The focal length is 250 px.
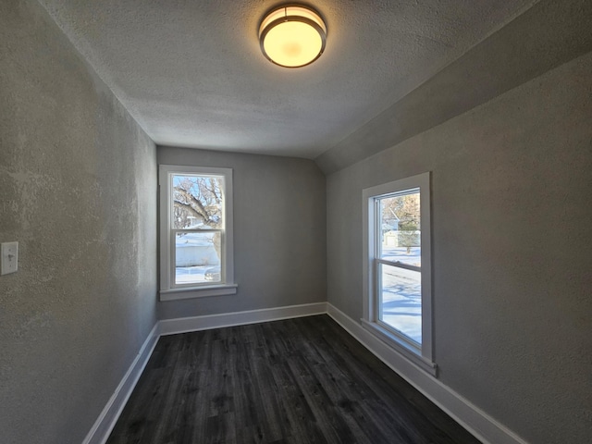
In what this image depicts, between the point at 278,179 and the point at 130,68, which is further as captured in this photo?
the point at 278,179

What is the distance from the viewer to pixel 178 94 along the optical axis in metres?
1.84

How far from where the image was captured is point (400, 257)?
244 centimetres

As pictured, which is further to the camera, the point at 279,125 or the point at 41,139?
the point at 279,125

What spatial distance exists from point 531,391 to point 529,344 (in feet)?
0.83

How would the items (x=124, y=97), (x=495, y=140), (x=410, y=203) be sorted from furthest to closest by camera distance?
(x=410, y=203) → (x=124, y=97) → (x=495, y=140)

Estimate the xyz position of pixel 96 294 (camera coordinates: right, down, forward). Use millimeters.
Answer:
(-1236, 450, 1532)

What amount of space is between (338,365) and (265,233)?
6.09ft

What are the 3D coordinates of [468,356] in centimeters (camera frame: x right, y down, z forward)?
(117, 91, 167)

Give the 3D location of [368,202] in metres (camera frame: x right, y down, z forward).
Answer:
(0.81, -0.22, 2.76)

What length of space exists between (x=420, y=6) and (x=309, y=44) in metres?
0.50

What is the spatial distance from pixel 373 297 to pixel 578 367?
1655 millimetres

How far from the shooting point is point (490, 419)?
1529mm

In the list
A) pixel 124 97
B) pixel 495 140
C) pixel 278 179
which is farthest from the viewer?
pixel 278 179

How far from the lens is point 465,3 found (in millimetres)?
1068

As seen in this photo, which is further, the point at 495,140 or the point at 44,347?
the point at 495,140

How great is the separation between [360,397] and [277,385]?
2.27ft

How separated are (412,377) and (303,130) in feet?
8.23

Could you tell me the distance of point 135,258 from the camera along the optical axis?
223 centimetres

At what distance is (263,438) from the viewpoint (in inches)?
63.2

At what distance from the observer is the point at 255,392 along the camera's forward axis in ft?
6.66

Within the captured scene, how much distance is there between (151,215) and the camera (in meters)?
2.79

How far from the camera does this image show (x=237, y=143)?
2.99 meters
